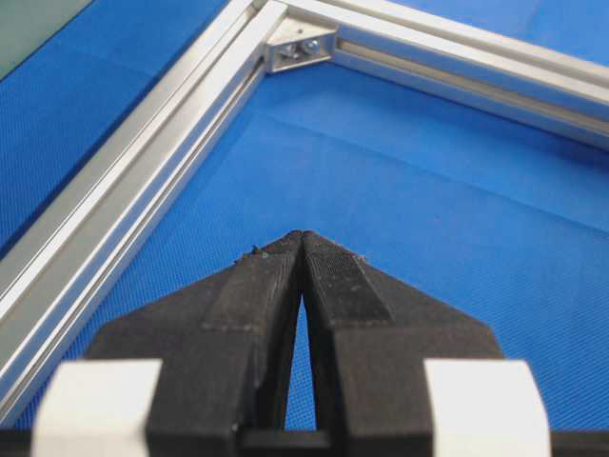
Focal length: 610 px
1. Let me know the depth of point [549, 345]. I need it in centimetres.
24 cm
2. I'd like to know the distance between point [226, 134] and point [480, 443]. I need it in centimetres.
26 cm
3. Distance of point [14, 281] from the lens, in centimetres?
22 cm
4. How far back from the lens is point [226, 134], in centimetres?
30 cm
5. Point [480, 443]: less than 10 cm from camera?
Yep
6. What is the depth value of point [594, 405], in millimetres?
229 mm
